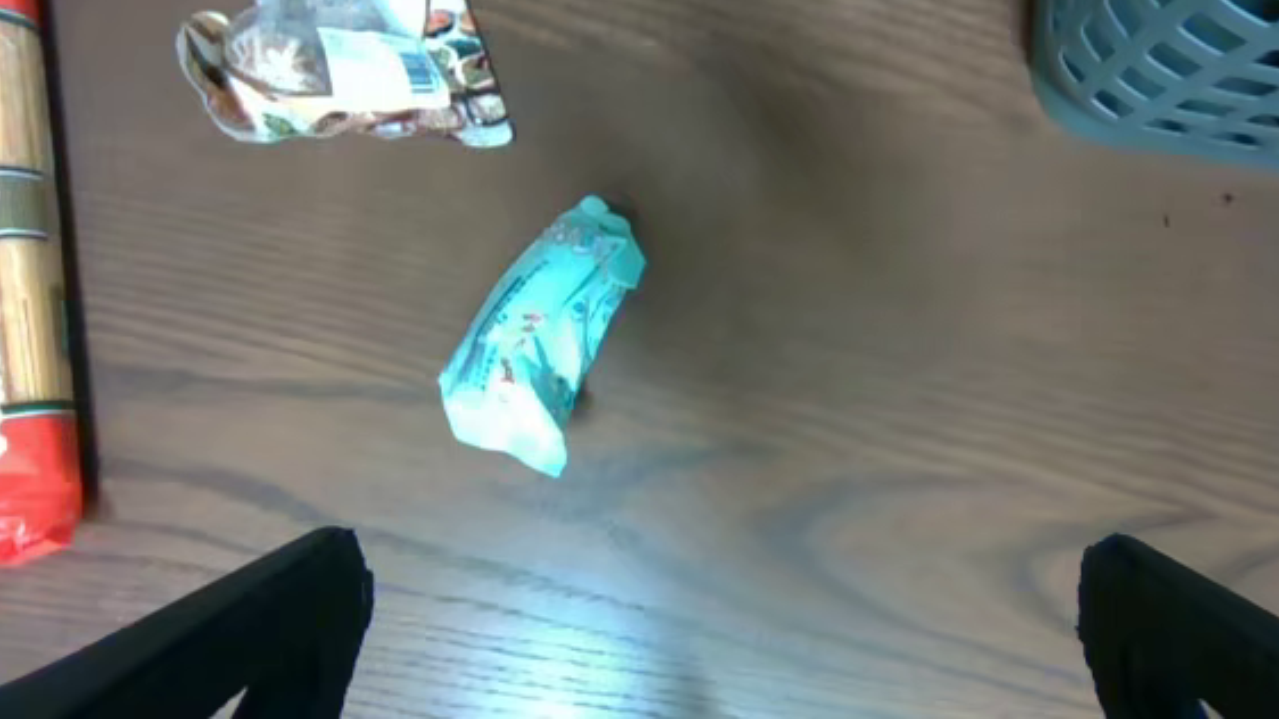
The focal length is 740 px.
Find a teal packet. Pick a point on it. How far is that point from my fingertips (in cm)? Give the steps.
Where the fingertips would meet: at (714, 572), depth ~ 9.5 cm
Teal packet: at (522, 358), depth ~ 29.0 cm
Forward = object depth - fingertip depth = 29.0 - 9.5 = 19.5 cm
Right of the fingertips ~ -7.7 cm
Down from the fingertips ~ -1.5 cm
Straight-line distance = sqrt(forward**2 + right**2 + down**2) = sqrt(19.5**2 + (-7.7)**2 + (-1.5)**2) = 21.0 cm
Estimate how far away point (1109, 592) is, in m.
0.087
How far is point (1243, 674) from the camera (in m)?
0.065
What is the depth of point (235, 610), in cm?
7.2
